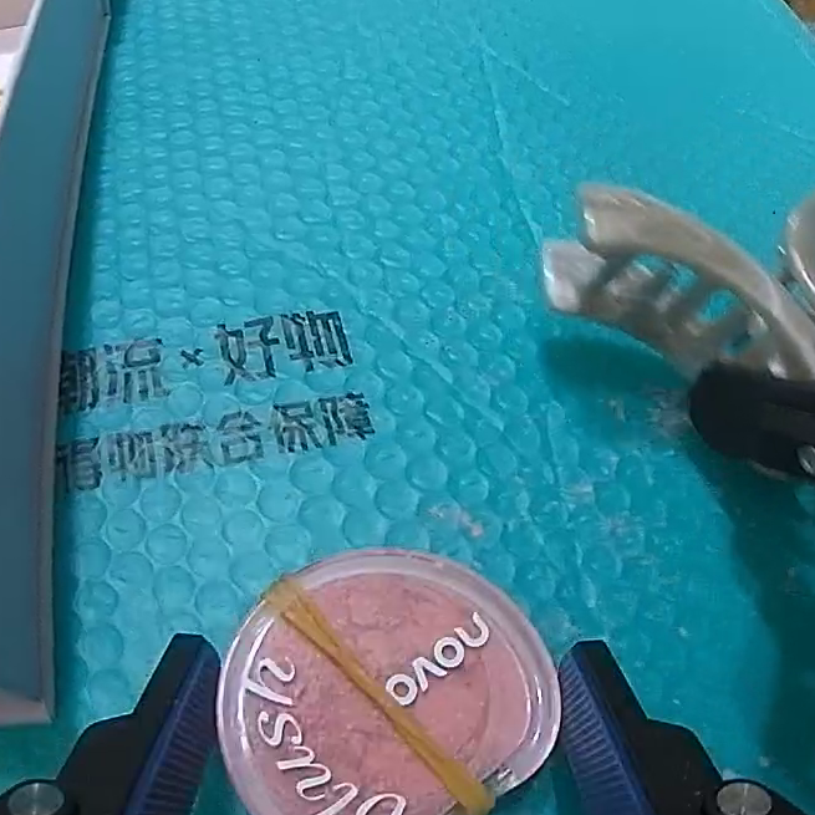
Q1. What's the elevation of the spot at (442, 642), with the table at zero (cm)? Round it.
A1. 2 cm.

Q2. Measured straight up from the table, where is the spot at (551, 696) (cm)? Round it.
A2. 2 cm.

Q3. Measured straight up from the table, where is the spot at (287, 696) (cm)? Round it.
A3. 2 cm.

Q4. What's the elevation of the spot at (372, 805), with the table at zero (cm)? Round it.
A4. 2 cm.

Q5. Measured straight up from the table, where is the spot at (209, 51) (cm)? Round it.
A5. 0 cm.

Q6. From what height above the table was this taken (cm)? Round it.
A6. 14 cm.

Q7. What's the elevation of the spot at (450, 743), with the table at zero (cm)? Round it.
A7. 2 cm.

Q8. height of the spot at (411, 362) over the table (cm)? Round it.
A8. 0 cm.

